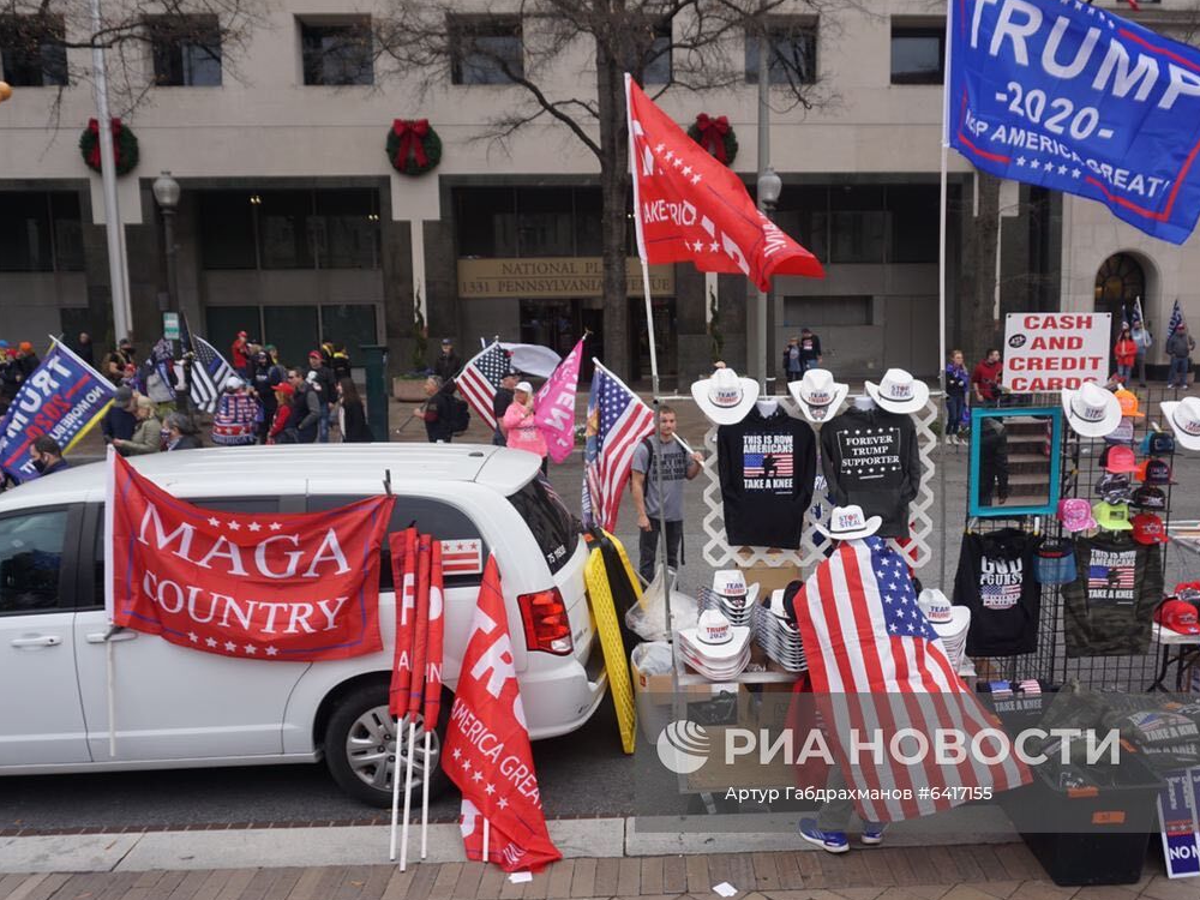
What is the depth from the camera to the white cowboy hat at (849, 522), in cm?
484.8
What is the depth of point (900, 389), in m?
6.012
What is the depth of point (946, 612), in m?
5.262
